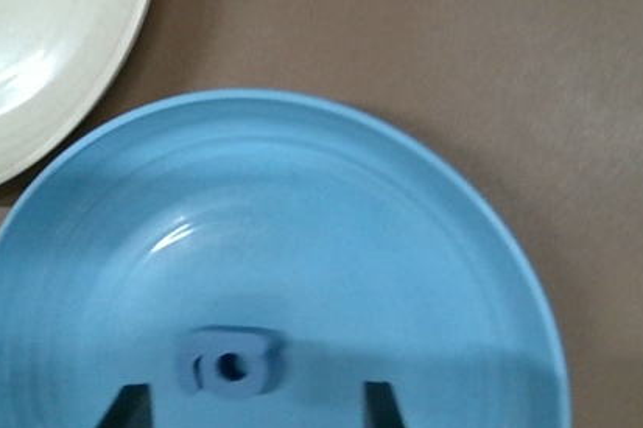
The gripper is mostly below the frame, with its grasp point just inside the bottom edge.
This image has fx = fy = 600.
**Question:** In the image, to point at the blue plate at (287,214), up or down for the end effector?
**Answer:** Up.

**Question:** How far left or right should I steer the arm to line up with the blue plate at (287,214) in inches?
**Answer:** Right 0.3 inches.

**Question:** What is the depth gap between the gripper fingertips and the blue plate at (287,214), along the approach direction only in inches?
**Answer:** 1.9 inches.

